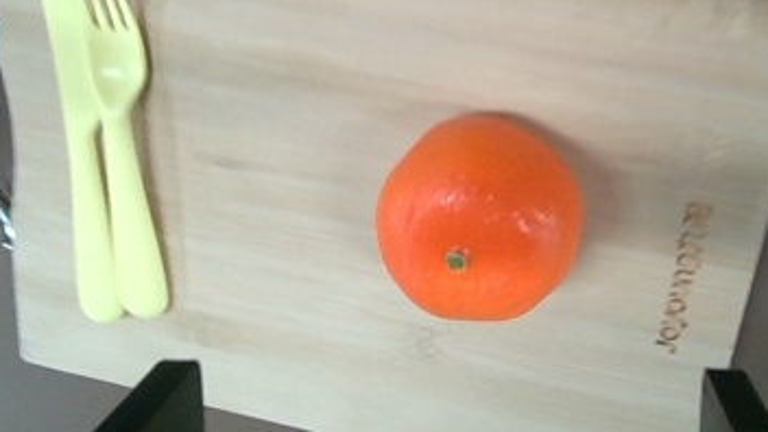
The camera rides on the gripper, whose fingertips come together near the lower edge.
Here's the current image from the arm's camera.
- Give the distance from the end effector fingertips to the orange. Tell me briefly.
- Straight-line range from the fingertips to the orange: 125 millimetres.
